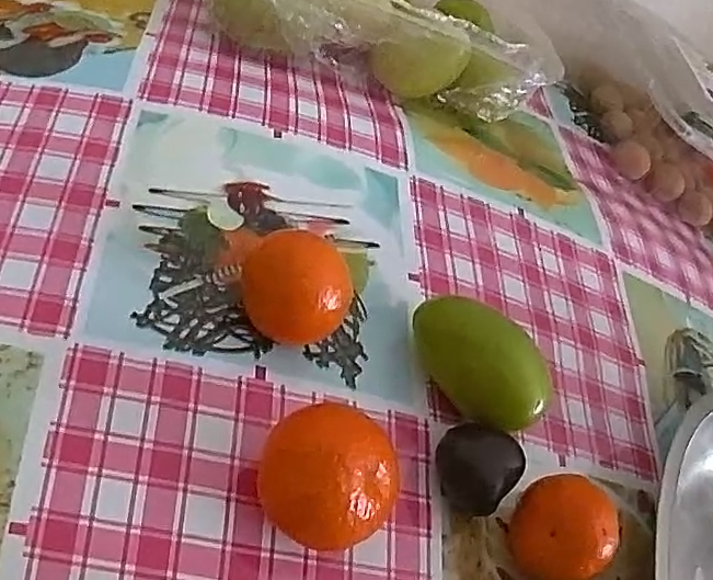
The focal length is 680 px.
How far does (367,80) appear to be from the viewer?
34.8 cm

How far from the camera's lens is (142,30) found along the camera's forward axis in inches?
12.49

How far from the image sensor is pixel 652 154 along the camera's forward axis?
1.432ft

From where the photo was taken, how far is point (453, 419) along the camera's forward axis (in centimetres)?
24.1

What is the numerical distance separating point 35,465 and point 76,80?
0.592 ft

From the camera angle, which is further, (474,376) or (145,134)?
(145,134)

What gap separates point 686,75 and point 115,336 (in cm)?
38.6

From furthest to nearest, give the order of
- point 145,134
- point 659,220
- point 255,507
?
point 659,220, point 145,134, point 255,507

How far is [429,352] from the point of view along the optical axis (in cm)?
23.5

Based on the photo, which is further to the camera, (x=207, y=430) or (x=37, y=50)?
(x=37, y=50)

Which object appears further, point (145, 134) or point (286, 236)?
point (145, 134)

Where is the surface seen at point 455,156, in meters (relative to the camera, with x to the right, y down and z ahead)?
(0.052, -0.070, 0.341)

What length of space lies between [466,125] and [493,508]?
23.2cm

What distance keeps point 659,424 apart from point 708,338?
3.86 inches

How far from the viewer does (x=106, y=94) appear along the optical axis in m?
0.271

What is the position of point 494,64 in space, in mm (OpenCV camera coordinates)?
(73, -115, 324)

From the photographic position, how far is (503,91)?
33.4 centimetres

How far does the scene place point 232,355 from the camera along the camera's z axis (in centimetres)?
21.8

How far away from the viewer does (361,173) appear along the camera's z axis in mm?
301

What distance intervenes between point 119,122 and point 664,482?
252 millimetres

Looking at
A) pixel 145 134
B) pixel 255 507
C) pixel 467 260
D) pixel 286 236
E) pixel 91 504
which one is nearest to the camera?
pixel 91 504

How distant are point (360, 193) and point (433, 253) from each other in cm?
4.0

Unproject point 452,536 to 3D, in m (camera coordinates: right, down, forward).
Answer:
(0.034, 0.079, 0.212)
